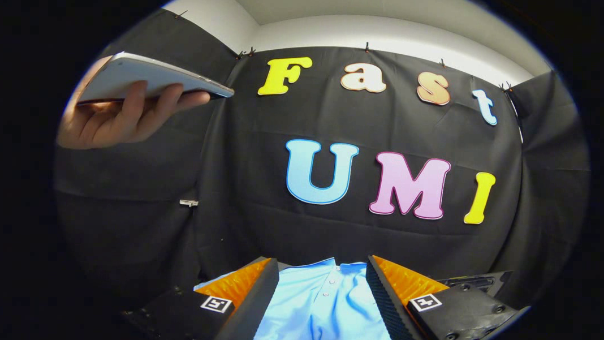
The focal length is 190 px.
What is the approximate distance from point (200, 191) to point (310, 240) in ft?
2.072

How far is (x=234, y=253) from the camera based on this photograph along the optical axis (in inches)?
34.02

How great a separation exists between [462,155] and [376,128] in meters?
0.464

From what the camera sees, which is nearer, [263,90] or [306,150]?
[306,150]

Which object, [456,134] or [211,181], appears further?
[211,181]

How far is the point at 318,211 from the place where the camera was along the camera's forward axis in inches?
30.92

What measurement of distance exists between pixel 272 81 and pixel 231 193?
0.712 metres

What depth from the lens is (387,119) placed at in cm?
76.3

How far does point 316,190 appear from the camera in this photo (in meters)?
0.797

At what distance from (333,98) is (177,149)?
80.3 cm

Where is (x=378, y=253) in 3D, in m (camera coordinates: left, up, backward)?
(-0.332, -0.428, -0.698)

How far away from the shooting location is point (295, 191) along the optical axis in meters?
0.816

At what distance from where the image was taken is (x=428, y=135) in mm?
702

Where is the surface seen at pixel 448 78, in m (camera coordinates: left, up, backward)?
(-0.807, 0.638, -0.688)

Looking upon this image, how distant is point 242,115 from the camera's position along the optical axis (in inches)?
36.37

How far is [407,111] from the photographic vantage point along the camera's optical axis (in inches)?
29.19

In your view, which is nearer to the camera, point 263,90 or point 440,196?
point 440,196

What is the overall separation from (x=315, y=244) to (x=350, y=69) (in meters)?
1.028

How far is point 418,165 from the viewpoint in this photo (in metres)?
0.698

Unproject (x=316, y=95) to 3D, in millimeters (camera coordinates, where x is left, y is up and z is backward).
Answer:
(-61, 426, -851)

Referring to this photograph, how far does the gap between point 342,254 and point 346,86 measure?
36.35 inches
